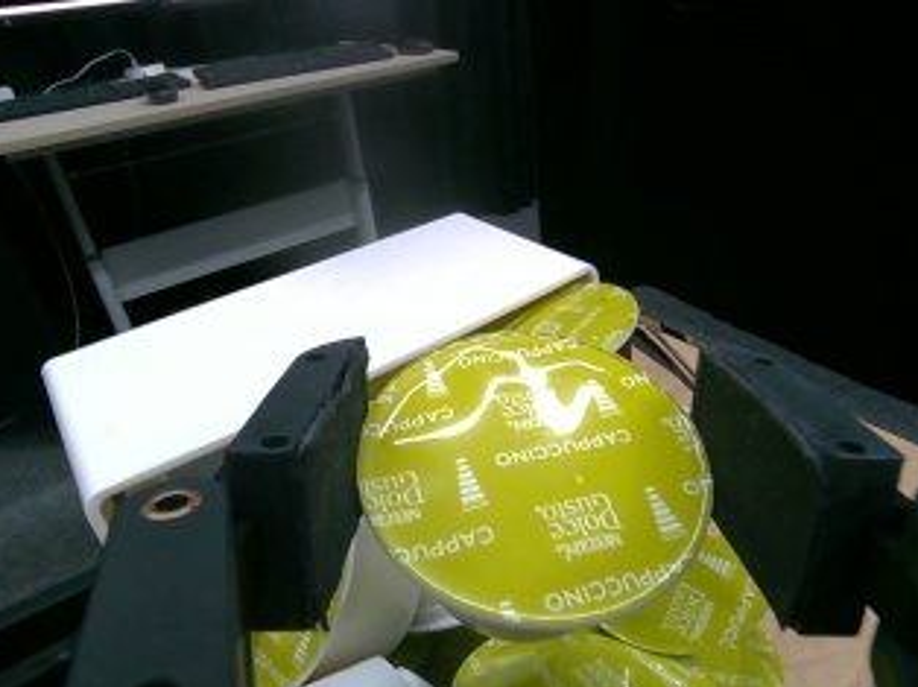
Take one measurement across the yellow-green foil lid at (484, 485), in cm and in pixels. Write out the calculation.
True span ≈ 4.7 cm
Opposite edges: (361, 485), (708, 485)
Span in the image = 708 − 361 = 347 px
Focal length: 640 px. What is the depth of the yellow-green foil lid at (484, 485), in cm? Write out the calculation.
Distance = focal length × true span ÷ span in the image = 640 × 4.7 ÷ 347 = 8.7 cm
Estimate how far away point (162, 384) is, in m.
0.15
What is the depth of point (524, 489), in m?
0.08
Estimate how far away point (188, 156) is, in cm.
168.5
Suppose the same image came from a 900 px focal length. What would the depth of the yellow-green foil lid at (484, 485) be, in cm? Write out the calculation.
Distance = focal length × true span ÷ span in the image = 900 × 4.7 ÷ 347 = 12.2 cm
